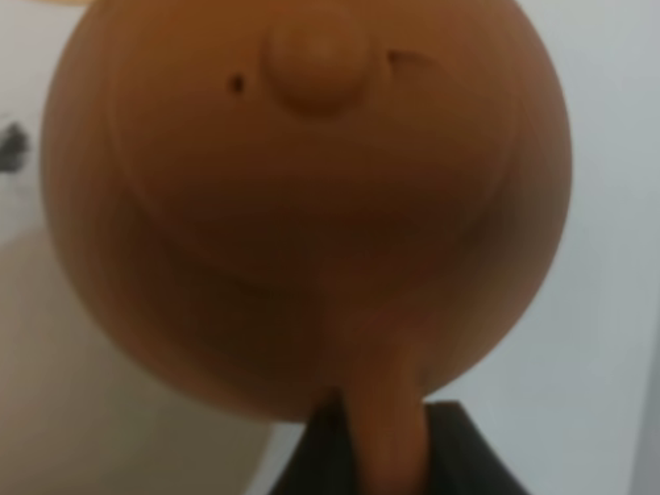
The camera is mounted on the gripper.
I need the actual distance from the spot at pixel (177, 494) to the spot at pixel (430, 445), not the on-screen one. (Unit: cm) Leave out the unit.
=> 14.8
At what distance from the camera does the spot at pixel (430, 445) appear? (Unit: cm) Leave out the unit.
=> 10.2
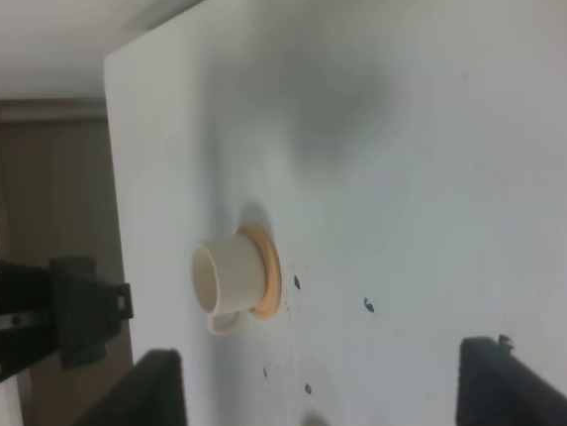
I need the actual distance from the spot at pixel (259, 353) to the spot at pixel (491, 40), not the on-screen one. (Unit: cm) Leave out the unit.
=> 31.2
At what distance from the camera does the spot at pixel (84, 203) appear? (Unit: cm) Leave out the unit.
=> 107.7
